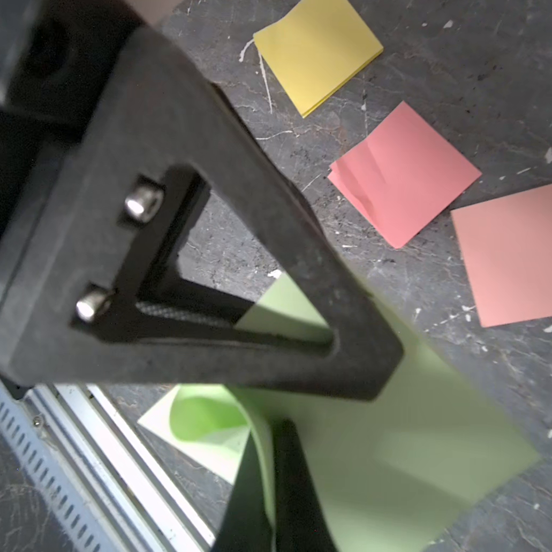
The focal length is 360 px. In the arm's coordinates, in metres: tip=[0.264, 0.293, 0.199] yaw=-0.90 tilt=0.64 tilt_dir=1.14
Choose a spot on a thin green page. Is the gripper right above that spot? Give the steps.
Thin green page: pixel (410, 454)
Going straight down, the gripper lands at: (360, 329)
Gap right in the picture ≈ 0.032 m
Gap up in the picture ≈ -0.001 m
Picture right, in the arm's axes = (cos(yaw), sin(yaw)) = (cos(-0.90), sin(-0.90)) = (0.622, -0.783)
Picture up, in the arm's axes = (-sin(yaw), cos(yaw)) = (0.783, 0.622)
Move = gap right * picture right + gap up * picture up = 0.032 * (0.622, -0.783) + (-0.001) * (0.783, 0.622) = (0.019, -0.026) m
Goal = tip + move = (0.264, 0.293) + (0.019, -0.026) = (0.283, 0.267) m
Length of the move = sqrt(0.019^2 + (-0.026)^2) = 0.032 m
Lined up (within 0.02 m)? 0.032 >= 0.02, so no
